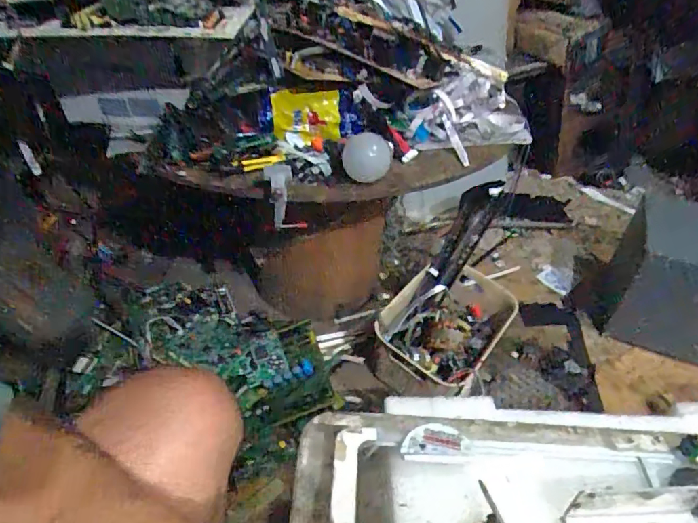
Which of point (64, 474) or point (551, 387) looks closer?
point (64, 474)

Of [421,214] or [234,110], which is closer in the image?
[234,110]

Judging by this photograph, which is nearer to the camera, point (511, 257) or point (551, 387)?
point (551, 387)

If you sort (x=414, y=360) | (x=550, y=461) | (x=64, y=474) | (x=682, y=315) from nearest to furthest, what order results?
(x=64, y=474) < (x=550, y=461) < (x=414, y=360) < (x=682, y=315)

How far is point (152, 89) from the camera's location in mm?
718

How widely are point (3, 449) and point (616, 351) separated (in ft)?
3.67

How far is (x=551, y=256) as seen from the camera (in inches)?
54.65

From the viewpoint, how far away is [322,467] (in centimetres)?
53.0

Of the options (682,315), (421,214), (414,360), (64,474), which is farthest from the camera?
(421,214)

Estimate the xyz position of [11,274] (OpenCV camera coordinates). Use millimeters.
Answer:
(-674, 27, 970)

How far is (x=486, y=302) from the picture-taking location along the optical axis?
40.71 inches

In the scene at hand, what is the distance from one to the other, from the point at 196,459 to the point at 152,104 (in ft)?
1.80

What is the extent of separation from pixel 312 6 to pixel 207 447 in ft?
2.42

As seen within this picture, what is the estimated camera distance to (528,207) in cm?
145.5

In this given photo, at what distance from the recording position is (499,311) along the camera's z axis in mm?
1018

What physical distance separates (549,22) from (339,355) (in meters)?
1.20

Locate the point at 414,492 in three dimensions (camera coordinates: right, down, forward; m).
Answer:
(0.069, 0.244, 0.512)

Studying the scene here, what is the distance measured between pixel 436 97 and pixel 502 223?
0.75 m

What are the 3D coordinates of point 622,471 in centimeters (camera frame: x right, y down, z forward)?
(30.5, 23.4, 54.0)

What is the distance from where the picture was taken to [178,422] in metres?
0.39

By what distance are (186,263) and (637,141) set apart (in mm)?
1531

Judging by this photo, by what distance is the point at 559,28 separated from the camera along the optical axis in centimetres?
149.7

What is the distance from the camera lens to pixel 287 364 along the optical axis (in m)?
0.93
